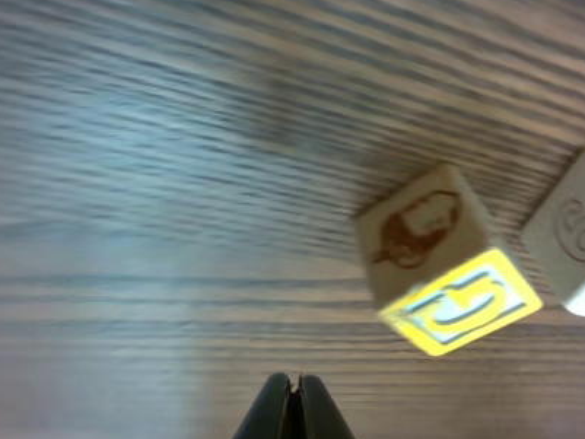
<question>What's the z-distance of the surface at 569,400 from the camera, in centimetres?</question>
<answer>22.5</answer>
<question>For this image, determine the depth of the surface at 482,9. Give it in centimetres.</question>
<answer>9.2</answer>
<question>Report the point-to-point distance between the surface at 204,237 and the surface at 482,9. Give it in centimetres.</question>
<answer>8.2</answer>
